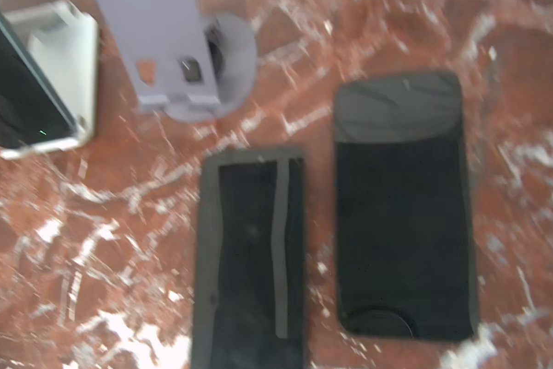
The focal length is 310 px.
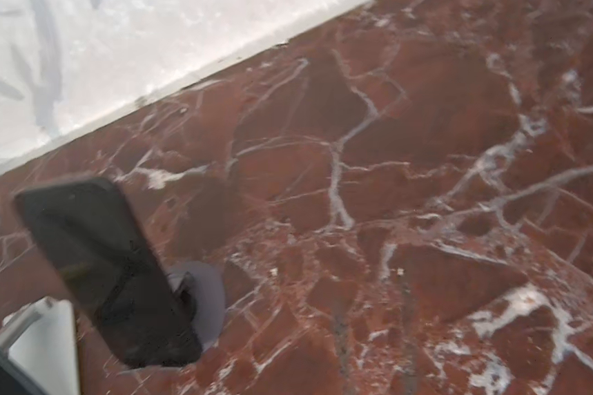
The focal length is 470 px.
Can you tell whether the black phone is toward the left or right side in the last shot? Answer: Left.
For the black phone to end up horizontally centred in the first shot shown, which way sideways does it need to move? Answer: Left.
